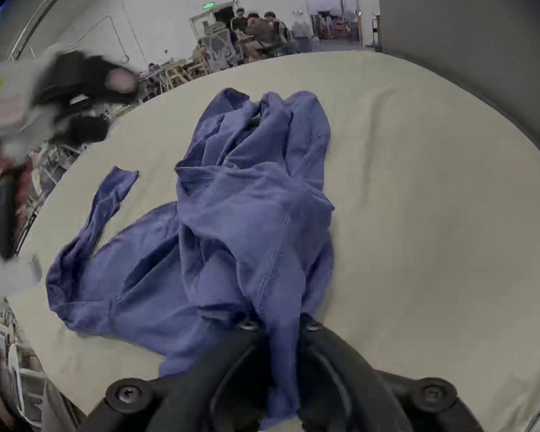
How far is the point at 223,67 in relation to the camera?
2.931 metres

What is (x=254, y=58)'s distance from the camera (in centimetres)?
321.2

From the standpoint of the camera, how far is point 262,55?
3261 mm

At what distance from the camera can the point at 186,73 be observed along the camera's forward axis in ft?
12.654

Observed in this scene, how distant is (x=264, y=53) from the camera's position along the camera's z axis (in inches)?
127.81
